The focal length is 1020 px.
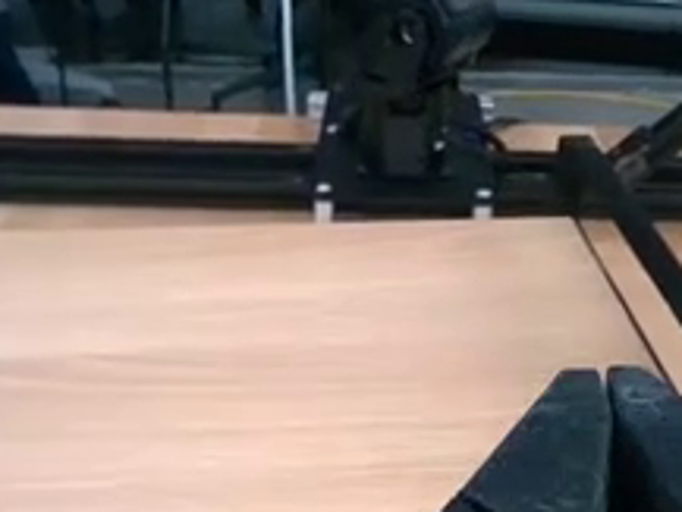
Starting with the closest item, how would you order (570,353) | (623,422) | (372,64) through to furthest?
(623,422), (570,353), (372,64)

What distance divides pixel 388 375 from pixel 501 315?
4.8 centimetres

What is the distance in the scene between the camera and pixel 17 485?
0.823 ft

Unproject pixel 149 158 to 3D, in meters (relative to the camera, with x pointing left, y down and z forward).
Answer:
(0.137, -0.072, 0.768)

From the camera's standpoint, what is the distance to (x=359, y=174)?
2.392 ft

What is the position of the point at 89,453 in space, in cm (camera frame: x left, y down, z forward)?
(6.0, 4.9, 26.0)

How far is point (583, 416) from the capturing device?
0.09 meters

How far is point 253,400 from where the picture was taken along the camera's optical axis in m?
0.28

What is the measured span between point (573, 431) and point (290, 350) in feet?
0.71

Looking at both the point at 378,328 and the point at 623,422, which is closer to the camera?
the point at 623,422

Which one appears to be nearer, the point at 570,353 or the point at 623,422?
the point at 623,422

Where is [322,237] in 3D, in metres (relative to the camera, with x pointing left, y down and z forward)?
(0.005, -0.007, 0.360)

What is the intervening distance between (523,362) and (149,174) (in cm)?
49.9

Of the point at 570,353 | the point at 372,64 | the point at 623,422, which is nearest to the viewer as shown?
the point at 623,422

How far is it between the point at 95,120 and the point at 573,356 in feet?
2.09

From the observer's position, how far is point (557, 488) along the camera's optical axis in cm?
7.5

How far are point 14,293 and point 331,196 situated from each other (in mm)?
396

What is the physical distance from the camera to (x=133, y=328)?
0.31 meters

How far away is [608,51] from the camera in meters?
1.01

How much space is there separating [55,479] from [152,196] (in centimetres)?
49.2

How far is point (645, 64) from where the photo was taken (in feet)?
3.32

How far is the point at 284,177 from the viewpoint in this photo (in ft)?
2.44

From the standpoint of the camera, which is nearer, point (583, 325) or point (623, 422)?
point (623, 422)
